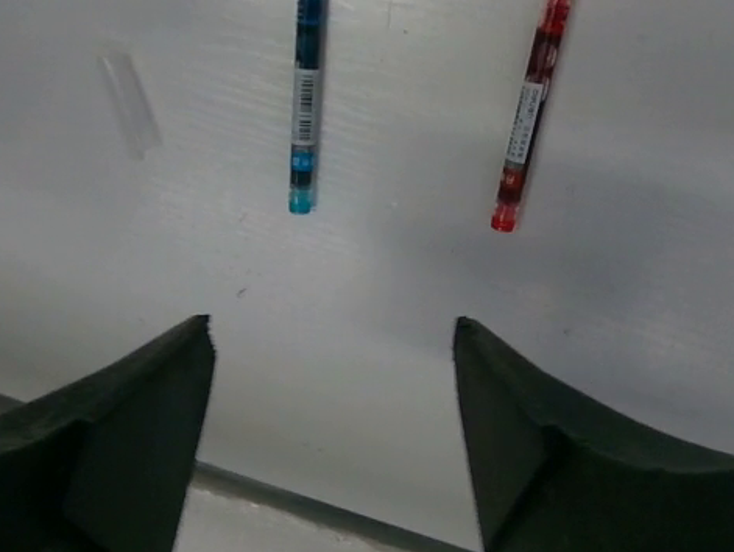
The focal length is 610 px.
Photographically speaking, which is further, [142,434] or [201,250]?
[201,250]

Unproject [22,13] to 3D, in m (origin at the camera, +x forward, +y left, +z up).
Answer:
(0.249, 0.146, 0.111)

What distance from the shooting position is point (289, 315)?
28.5cm

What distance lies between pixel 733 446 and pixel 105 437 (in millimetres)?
274

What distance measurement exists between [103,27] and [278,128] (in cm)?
8.4

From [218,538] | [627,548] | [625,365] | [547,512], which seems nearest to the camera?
[627,548]

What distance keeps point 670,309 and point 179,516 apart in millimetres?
208

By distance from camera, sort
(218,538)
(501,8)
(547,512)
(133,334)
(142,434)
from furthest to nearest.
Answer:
(218,538), (133,334), (501,8), (142,434), (547,512)

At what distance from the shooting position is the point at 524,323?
26.5cm

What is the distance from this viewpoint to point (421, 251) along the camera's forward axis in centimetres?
26.0

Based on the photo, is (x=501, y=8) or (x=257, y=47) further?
(x=257, y=47)

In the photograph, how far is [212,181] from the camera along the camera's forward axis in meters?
0.264

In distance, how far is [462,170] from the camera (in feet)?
0.798

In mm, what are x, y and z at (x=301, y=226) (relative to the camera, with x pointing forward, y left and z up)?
(266, 29, 21)

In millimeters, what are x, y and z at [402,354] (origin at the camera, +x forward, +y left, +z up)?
(282, -16, -36)

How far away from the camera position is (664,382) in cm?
26.4

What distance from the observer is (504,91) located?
0.750ft

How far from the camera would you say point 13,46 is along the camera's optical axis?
25.6cm

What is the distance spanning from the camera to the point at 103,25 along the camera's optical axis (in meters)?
0.245

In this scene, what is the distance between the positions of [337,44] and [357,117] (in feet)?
0.095

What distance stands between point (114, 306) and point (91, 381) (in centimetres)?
21.5

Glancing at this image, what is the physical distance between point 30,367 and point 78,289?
64mm

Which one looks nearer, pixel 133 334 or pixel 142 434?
pixel 142 434
